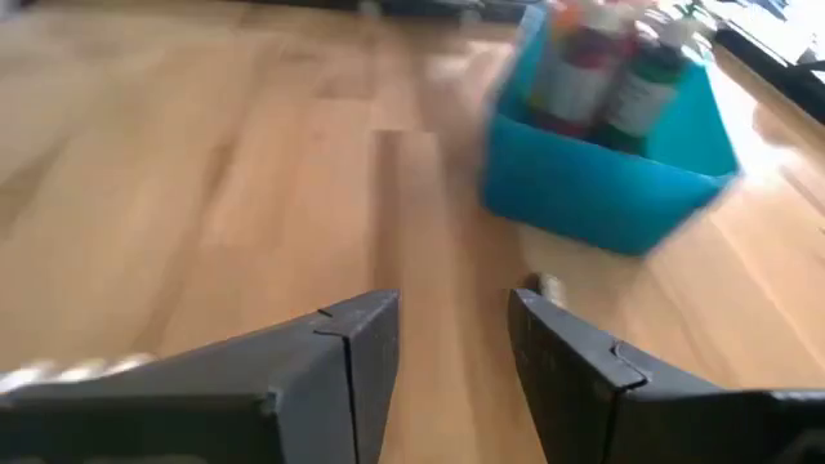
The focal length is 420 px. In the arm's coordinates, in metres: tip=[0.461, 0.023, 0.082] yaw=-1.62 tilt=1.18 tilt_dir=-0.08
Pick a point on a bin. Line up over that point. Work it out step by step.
Bin: pixel (587, 184)
Spot straight below the gripper: (432, 441)
Error right in the image ≈ 0.081 m
Error up in the image ≈ 0.112 m
Image right, in the arm's axes = (cos(yaw), sin(yaw)) = (cos(-1.62), sin(-1.62)) = (-0.049, -0.999)
Image up, in the arm's axes = (-sin(yaw), cos(yaw)) = (0.999, -0.049)
Move = error right · image right + error up · image up = 0.081 · (-0.049, -0.999) + 0.112 · (0.999, -0.049) = (0.108, -0.086) m
New position = tip + move = (0.461, 0.023) + (0.108, -0.086) = (0.569, -0.063) m
Length of the move = √(0.108² + (-0.086)²) = 0.138 m
Lined up before the move (within 0.02 m)? 0.138 ≥ 0.02, so no
